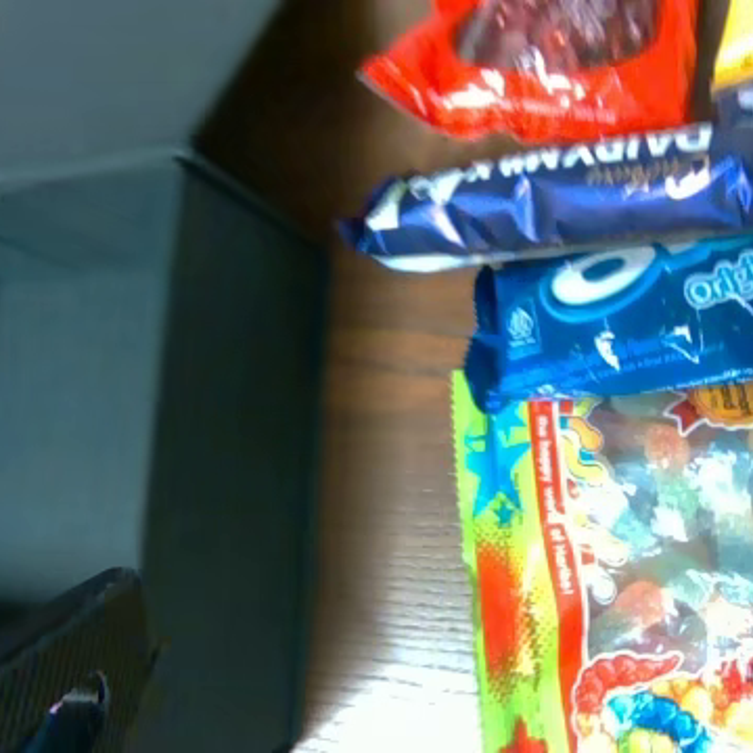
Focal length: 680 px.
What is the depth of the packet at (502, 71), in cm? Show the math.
Actual span: about 10.7 cm
Opposite edges: (360, 71), (693, 71)
Span in pixels = 693 - 360 = 333 px
Depth = focal length * actual span / span in pixels = 680 * 10.7 / 333 = 21.8 cm
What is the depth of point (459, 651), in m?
0.219
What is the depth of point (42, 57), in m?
0.251
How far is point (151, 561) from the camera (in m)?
0.165
